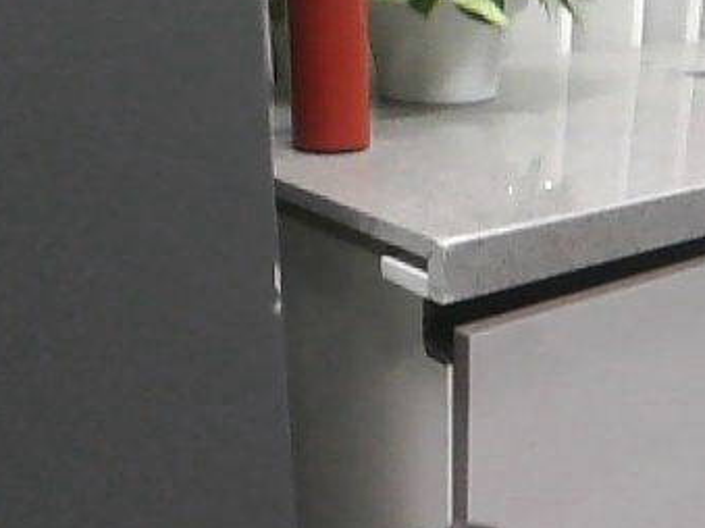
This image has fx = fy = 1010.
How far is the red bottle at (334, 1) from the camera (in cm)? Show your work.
True size ≈ 6.3 cm
Endpoints: (288, 3), (367, 0)
Size in the image = √((367 − 288)² + (3 − 0)²) = 79 px
Distance = focal length × true size ÷ size in the image = 1010 × 6.3 ÷ 79 = 80.5 cm
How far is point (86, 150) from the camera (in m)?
0.419
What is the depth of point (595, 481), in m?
0.805
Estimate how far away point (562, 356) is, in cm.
73.1
